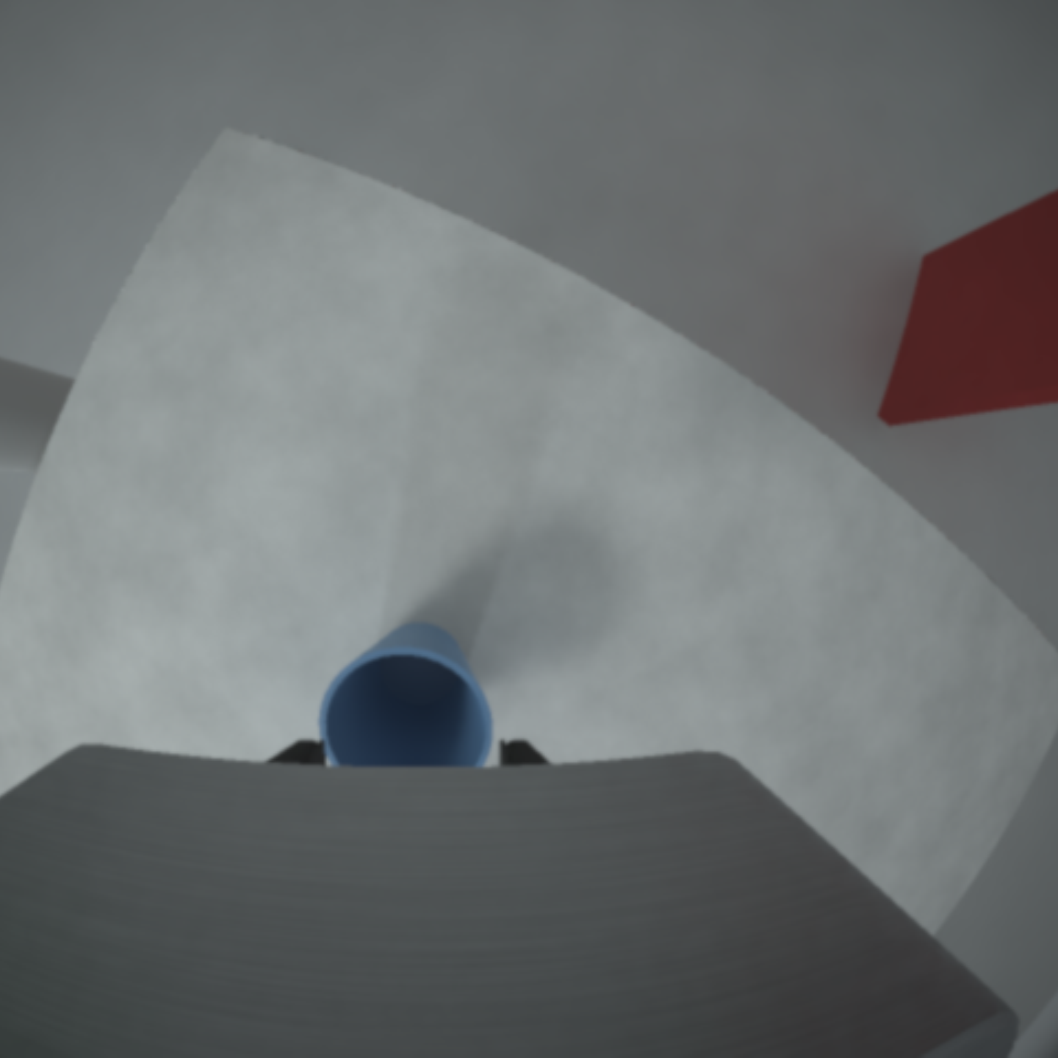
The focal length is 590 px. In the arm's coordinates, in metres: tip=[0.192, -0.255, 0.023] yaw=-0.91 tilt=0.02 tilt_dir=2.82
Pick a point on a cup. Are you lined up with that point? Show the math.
Cup: at (406, 706)
Spot straight below the gripper: (431, 646)
Offset right in the picture: about -0.017 m
Offset up in the picture: about -0.050 m
Picture right, in the arm's axes = (cos(yaw), sin(yaw)) = (cos(-0.91), sin(-0.91)) = (0.614, -0.790)
Picture up, in the arm's axes = (-sin(yaw), cos(yaw)) = (0.790, 0.614)
Move = offset right * picture right + offset up * picture up = -0.017 * (0.614, -0.790) + (-0.050) * (0.790, 0.614) = (-0.050, -0.017) m
New position = tip + move = (0.192, -0.255) + (-0.050, -0.017) = (0.142, -0.272) m
Length of the move = sqrt((-0.050)^2 + (-0.017)^2) = 0.053 m
Lined up (within 0.02 m)? 0.053 >= 0.02, so no
